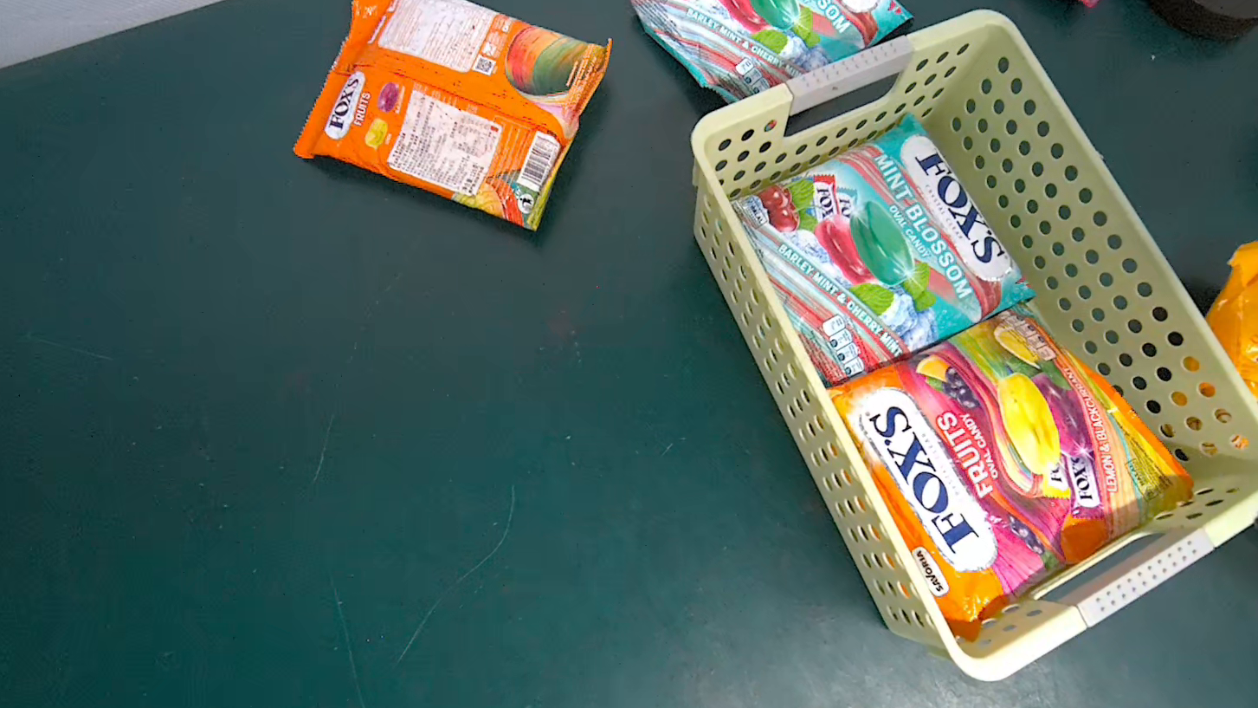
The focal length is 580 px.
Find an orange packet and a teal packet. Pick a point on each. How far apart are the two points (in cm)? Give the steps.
Orange packet: at (457, 90), depth ≈ 37.1 cm
Teal packet: at (769, 7), depth ≈ 40.4 cm
Offset across the image ≈ 21.7 cm
Depth offset = 40.4 − 37.1 = 3.3 cm
Distance = √(offset across the image² + depth offset²) = √(21.7² + 3.3²) = 21.9 cm
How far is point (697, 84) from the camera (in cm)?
40.8
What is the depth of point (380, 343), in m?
0.353
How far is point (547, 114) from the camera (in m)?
0.372
